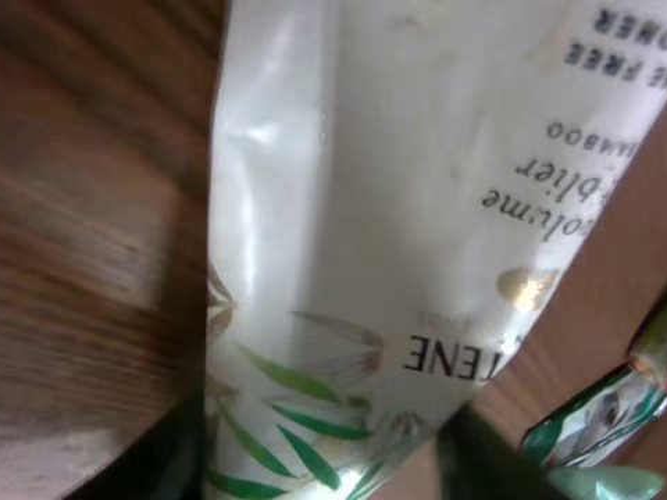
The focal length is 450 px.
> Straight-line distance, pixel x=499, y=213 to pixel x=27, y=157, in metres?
0.067 metres
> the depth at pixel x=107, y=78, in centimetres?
5.9 centimetres
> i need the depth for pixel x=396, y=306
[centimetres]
7.1 centimetres
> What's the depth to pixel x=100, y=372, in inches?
3.1 inches
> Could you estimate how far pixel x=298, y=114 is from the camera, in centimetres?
6.5 centimetres
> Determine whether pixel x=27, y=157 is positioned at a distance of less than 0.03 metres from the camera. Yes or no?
no
